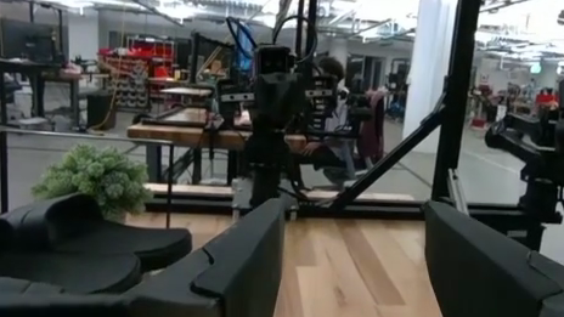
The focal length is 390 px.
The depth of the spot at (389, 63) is 202.2 in.
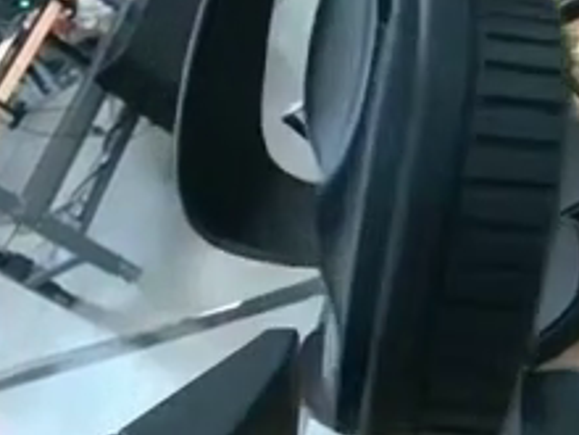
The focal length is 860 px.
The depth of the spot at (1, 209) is 140.3 in.
